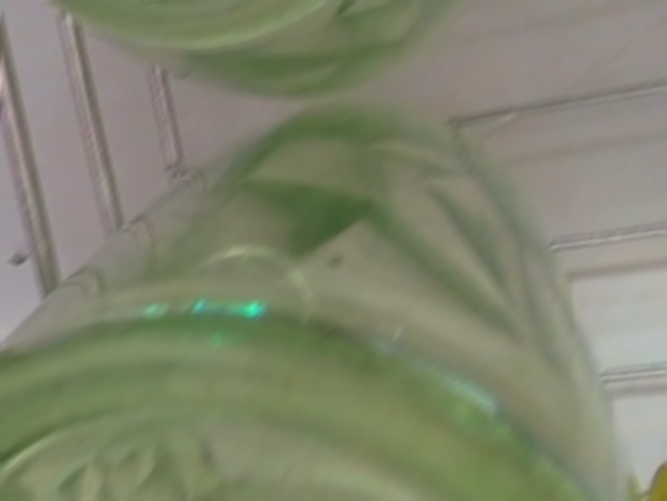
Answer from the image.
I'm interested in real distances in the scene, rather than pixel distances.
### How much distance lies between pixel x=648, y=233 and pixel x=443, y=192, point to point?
Approx. 48 millimeters.

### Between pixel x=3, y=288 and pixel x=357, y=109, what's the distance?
Approx. 111 millimeters.

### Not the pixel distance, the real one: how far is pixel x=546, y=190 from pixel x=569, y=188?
Approx. 5 millimeters.

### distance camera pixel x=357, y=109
Approx. 208 millimeters.

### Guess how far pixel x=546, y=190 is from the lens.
Approx. 209 millimeters.

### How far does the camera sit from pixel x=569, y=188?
Approx. 208 millimeters.

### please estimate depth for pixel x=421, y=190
Approx. 203 millimeters.

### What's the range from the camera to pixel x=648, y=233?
Approx. 209 millimeters.

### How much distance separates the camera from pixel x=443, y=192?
Approx. 205 millimeters.

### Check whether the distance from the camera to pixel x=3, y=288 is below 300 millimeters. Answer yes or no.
Yes.

